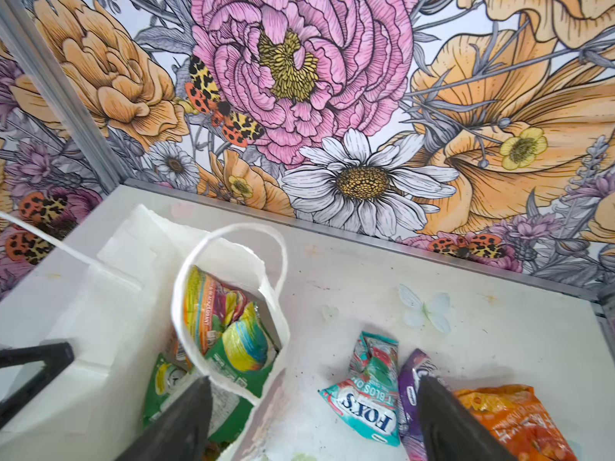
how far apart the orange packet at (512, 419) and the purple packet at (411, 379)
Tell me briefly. I get 13.7cm.
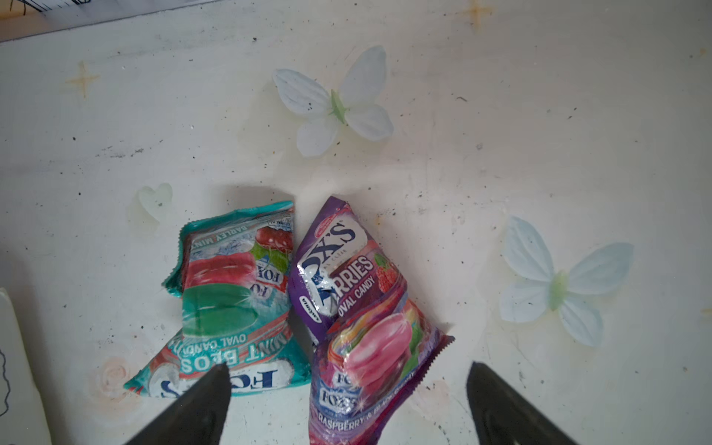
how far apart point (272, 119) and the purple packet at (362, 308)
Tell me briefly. I get 18.1cm.
